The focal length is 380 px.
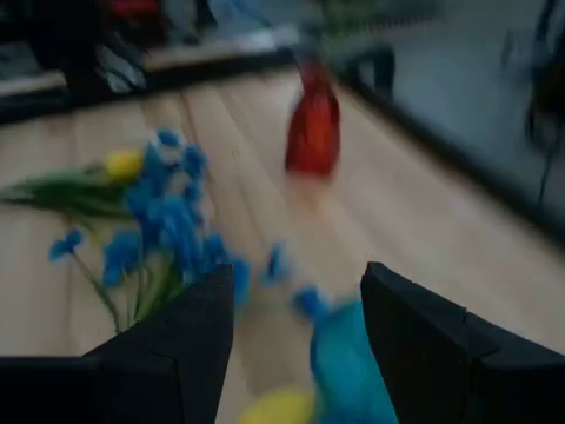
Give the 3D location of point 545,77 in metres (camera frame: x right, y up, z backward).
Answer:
(1.347, 0.691, -2.003)

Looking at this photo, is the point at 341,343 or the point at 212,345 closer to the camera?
the point at 212,345

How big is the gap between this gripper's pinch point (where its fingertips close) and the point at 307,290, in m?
0.193

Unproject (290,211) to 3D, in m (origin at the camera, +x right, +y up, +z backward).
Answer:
(0.007, 0.000, -0.368)

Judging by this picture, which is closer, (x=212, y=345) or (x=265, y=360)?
(x=212, y=345)

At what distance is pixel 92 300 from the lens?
0.293 metres

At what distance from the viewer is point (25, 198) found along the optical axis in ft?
1.288

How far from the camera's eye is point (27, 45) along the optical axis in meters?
0.798

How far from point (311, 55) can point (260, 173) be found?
31.8 cm

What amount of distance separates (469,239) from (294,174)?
179 millimetres

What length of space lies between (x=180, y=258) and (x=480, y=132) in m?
2.087

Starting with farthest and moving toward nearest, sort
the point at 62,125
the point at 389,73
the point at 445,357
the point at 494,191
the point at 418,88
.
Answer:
1. the point at 418,88
2. the point at 389,73
3. the point at 62,125
4. the point at 494,191
5. the point at 445,357

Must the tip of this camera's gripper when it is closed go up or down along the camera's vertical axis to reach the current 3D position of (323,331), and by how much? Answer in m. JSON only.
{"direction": "down", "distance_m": 0.042}

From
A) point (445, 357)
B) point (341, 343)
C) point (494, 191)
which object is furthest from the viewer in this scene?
point (494, 191)

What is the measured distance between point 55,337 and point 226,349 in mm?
241

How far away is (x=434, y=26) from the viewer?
3285 millimetres

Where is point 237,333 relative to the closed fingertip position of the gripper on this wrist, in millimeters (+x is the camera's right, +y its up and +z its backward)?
(-38, -68, -161)

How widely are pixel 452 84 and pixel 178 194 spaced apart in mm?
2502

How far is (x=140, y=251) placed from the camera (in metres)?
0.322

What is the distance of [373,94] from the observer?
1.725ft

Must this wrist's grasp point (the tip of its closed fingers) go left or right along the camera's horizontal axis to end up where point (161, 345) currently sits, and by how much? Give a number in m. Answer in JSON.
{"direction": "left", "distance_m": 0.025}

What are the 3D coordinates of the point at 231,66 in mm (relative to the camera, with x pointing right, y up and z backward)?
(-83, 235, -614)

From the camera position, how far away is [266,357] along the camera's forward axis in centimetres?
25.7

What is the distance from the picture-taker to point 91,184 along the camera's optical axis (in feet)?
1.301

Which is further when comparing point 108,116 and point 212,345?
point 108,116

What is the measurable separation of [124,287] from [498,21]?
3975 millimetres

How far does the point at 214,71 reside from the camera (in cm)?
60.3
